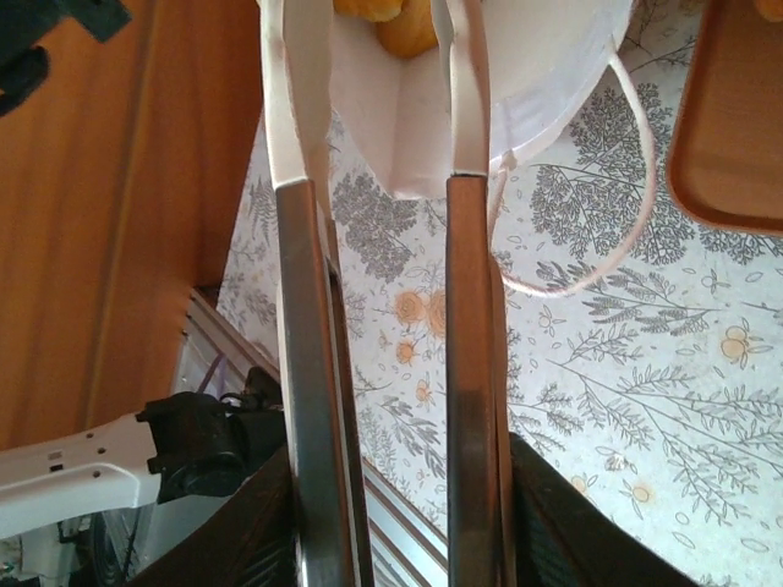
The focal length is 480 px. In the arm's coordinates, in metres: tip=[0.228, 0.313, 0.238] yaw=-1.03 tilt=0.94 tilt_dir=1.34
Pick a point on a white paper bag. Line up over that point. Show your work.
White paper bag: at (551, 48)
Where the gripper would land: (698, 392)
Gap right in the picture ≈ -0.036 m
Gap up in the picture ≈ 0.184 m
Picture right, in the arm's axes = (cos(yaw), sin(yaw)) = (cos(-1.03), sin(-1.03)) = (0.515, -0.857)
Picture up, in the arm's axes = (-sin(yaw), cos(yaw)) = (0.857, 0.515)
Move = gap right × picture right + gap up × picture up = -0.036 × (0.515, -0.857) + 0.184 × (0.857, 0.515) = (0.139, 0.126) m
Target = tip + move = (0.228, 0.313) + (0.139, 0.126) = (0.367, 0.439) m
Distance to move = √(0.139² + 0.126²) = 0.188 m
Lined up already (within 0.02 m)? 0.188 ≥ 0.02, so no
